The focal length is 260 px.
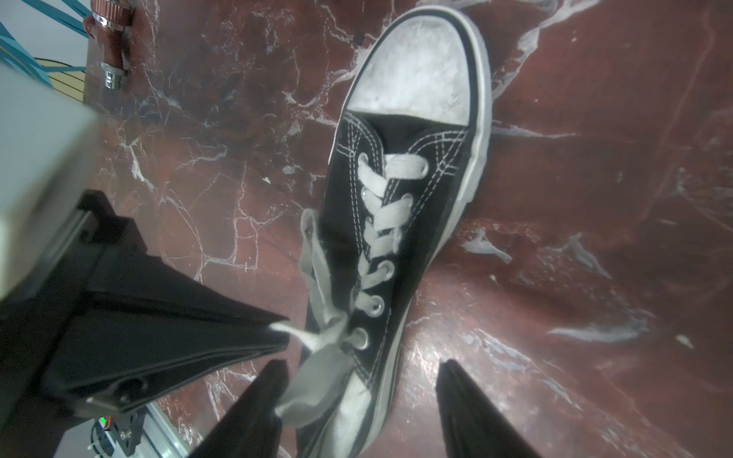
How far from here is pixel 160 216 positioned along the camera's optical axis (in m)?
0.318

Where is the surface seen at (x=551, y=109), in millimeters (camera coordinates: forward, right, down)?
(132, 98, -56)

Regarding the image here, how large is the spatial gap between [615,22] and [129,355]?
240 mm

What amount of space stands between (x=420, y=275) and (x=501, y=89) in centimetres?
10.5

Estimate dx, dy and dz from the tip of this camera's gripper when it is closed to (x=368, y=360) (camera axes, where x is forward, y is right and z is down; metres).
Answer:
(0.031, 0.004, 0.011)

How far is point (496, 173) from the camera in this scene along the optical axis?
0.144 meters

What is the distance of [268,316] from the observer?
12.7 centimetres

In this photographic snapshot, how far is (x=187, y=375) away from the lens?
0.405 feet

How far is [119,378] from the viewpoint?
3.50 inches

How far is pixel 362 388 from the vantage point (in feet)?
0.430

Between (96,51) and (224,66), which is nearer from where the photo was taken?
(224,66)

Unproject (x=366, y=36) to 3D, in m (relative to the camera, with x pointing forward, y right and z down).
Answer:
(0.181, 0.005, -0.124)

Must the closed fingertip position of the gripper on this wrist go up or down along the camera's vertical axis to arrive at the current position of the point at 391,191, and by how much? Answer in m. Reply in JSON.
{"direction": "up", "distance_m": 0.066}

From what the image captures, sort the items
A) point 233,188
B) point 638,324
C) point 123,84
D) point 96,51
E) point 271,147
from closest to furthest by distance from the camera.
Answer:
1. point 638,324
2. point 271,147
3. point 233,188
4. point 123,84
5. point 96,51

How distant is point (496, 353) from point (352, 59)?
0.202 metres

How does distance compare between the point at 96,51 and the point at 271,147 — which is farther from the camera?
the point at 96,51

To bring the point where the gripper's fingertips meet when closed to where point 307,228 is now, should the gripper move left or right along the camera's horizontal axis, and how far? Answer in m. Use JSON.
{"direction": "left", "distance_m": 0.035}

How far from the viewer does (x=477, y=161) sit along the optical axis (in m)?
0.125

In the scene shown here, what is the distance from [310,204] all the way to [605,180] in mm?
177

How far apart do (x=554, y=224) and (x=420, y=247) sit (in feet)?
0.227

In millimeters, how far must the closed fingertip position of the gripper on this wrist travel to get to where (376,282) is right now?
39

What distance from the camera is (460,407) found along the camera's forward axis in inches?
2.96

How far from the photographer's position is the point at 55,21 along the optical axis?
429 mm

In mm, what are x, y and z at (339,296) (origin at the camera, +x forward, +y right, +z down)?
(141, -11, 36)

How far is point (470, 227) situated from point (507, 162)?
0.127 feet

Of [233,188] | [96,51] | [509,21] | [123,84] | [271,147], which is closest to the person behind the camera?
[509,21]

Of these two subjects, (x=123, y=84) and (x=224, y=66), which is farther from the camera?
(x=123, y=84)
